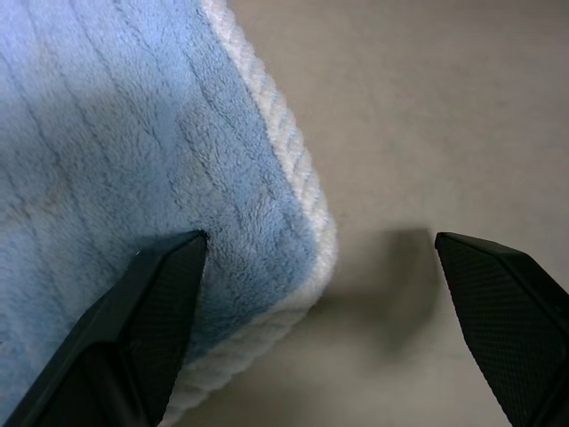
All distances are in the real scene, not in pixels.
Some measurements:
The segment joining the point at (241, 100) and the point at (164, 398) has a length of 86 mm.
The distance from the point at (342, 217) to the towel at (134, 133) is 68 mm.
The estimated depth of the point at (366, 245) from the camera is 110 mm.
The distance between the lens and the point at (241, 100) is 113 mm.
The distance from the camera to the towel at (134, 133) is 103 mm.
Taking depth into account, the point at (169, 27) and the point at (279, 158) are 57 mm apart.
